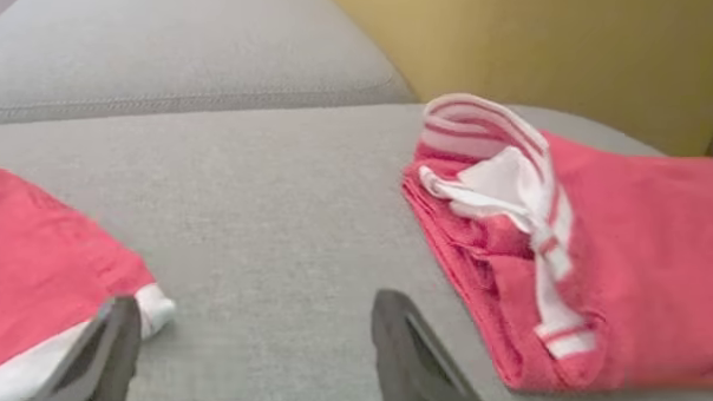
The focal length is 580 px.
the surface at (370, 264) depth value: 10.5 inches.
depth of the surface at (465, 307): 9.8 inches.
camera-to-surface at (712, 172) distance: 12.9 inches.
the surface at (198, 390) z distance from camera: 7.5 inches.
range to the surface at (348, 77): 25.6 inches.
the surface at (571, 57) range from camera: 24.5 inches.
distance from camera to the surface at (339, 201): 12.4 inches.
